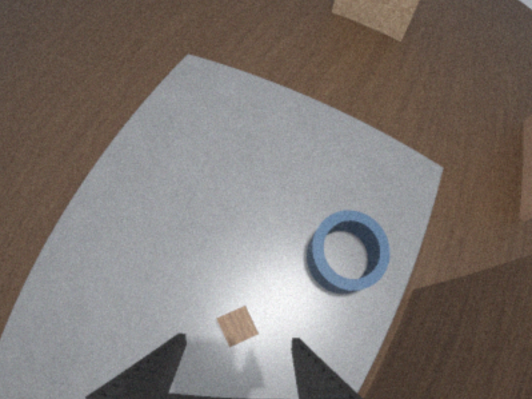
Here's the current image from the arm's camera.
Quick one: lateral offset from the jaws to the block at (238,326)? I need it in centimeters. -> Left: 1.3 cm.
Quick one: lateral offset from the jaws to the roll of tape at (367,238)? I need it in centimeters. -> Right: 16.1 cm.
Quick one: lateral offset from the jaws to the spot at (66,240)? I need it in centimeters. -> Left: 29.3 cm.
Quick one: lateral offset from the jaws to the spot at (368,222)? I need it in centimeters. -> Right: 15.6 cm.
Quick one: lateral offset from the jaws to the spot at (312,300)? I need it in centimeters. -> Right: 8.5 cm.
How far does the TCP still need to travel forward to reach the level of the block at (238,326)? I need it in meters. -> 0.174 m.
